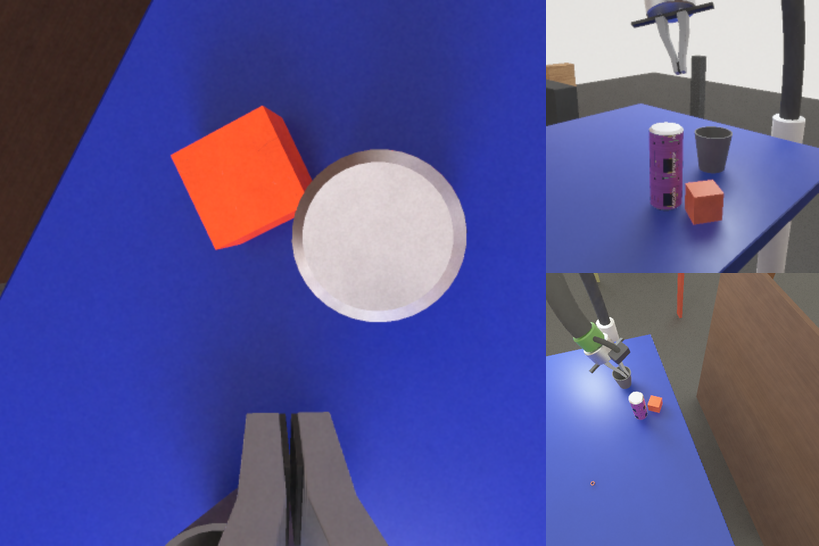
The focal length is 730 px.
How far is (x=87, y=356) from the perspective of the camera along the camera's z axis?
1.275 ft

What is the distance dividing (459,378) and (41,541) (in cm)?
24.6

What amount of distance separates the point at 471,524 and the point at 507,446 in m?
0.043

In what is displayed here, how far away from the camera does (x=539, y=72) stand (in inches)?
13.09

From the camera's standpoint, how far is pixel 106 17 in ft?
3.420

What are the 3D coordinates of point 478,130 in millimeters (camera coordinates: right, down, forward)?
(95, -66, 340)

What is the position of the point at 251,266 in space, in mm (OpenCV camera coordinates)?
(-11, -3, 367)

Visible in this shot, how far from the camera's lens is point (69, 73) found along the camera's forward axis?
1.037 m

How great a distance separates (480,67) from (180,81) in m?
0.144

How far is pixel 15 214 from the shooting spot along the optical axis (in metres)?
1.122

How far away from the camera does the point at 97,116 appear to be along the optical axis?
14.76 inches

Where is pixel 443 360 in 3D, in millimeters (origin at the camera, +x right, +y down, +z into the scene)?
(82, 42, 353)

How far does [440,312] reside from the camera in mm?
351

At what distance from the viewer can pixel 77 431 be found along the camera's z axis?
0.394m

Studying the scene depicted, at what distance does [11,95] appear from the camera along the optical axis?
0.939m
